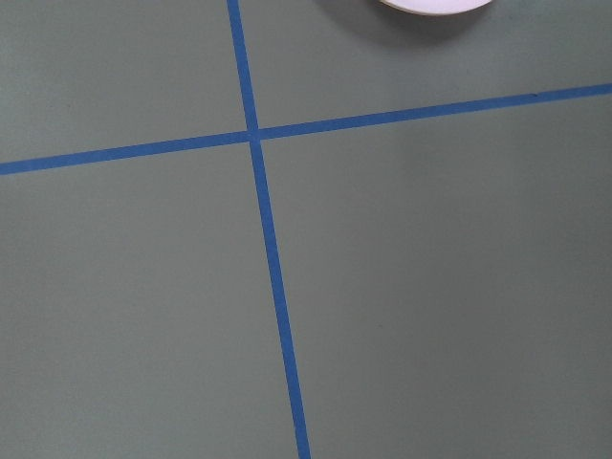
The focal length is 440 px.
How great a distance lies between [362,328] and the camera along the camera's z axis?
39.9cm

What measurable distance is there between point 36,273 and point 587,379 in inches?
19.87

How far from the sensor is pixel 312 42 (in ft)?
1.342

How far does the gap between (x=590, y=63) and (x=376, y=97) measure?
0.218 metres

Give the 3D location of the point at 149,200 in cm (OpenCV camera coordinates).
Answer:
(-13.7, -2.7, 38.9)

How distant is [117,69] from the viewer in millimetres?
393

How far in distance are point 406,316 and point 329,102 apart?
0.680 ft

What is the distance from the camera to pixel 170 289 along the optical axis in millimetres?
386

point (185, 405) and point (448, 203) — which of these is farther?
point (448, 203)

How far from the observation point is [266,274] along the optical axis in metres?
0.394

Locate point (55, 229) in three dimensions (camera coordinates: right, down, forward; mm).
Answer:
(-215, -2, 381)

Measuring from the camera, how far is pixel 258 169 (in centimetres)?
39.9

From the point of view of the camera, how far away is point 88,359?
37.7 centimetres

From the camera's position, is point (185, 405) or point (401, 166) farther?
point (401, 166)

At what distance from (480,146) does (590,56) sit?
147 mm

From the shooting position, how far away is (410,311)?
15.87 inches

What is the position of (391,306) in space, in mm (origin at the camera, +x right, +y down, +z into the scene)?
(77, 68, 402)

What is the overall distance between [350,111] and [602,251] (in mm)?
275

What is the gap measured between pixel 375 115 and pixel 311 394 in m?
0.259

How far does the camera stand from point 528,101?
424 millimetres
